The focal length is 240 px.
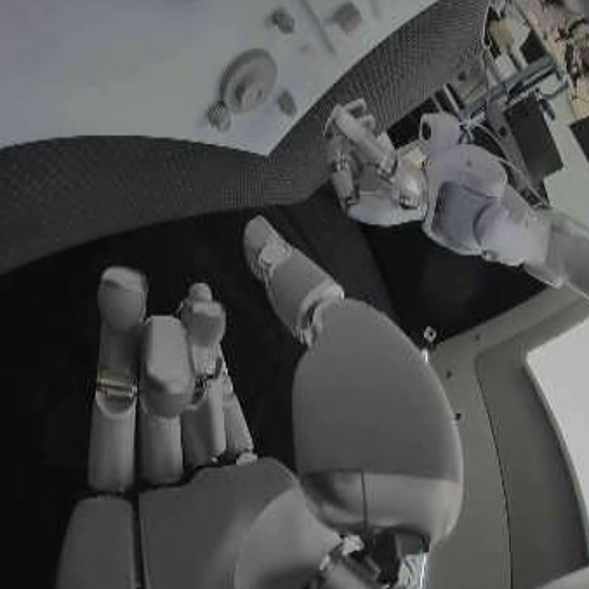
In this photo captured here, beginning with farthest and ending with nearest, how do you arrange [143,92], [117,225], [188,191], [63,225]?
[188,191] > [117,225] > [63,225] > [143,92]

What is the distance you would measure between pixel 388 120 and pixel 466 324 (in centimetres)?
301.3

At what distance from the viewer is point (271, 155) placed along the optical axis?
386 millimetres

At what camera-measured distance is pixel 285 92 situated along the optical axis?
0.25 meters

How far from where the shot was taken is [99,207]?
19.3 centimetres

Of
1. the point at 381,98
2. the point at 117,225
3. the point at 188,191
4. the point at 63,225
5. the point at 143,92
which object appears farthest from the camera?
the point at 381,98

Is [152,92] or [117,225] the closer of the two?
[152,92]

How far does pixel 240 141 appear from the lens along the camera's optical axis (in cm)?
29.1

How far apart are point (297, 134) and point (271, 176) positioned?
107 millimetres

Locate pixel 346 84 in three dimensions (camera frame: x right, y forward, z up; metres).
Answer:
(0.088, 0.313, 0.261)

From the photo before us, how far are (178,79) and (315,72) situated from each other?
0.576 feet

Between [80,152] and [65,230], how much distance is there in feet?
0.29

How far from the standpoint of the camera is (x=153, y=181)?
0.23 m

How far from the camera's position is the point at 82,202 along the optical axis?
0.17 m

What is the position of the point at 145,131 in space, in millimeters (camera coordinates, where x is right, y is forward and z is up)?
(-129, 167, 124)

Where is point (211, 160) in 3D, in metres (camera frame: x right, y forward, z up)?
(-0.107, 0.285, 0.147)

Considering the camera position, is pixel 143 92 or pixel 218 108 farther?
pixel 218 108

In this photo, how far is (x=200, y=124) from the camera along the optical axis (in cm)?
21.2

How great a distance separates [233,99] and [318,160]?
1.283 feet

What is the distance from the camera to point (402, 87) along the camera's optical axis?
41.5 cm

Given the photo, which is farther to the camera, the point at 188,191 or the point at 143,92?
the point at 188,191

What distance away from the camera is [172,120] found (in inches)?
7.14

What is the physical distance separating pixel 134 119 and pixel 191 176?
13.7cm
